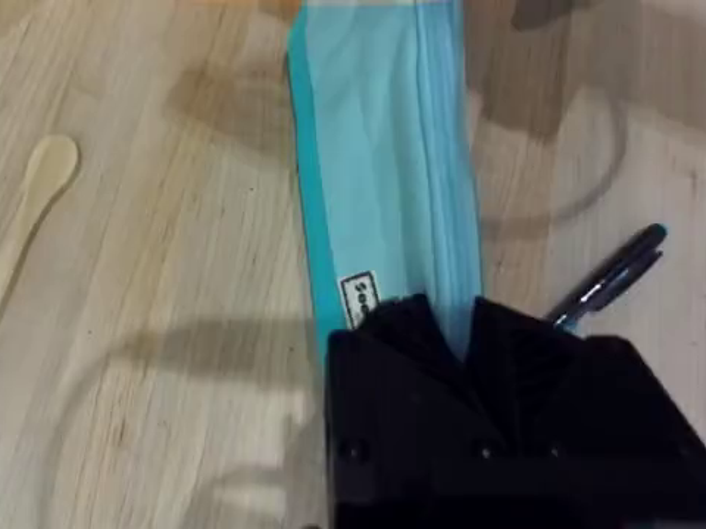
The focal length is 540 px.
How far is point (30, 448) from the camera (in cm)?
25.8
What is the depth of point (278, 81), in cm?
30.0
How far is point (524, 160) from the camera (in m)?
0.291
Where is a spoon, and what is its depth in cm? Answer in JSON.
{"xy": [19, 224], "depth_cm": 28.0}
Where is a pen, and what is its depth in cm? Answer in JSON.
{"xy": [611, 274], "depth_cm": 26.9}
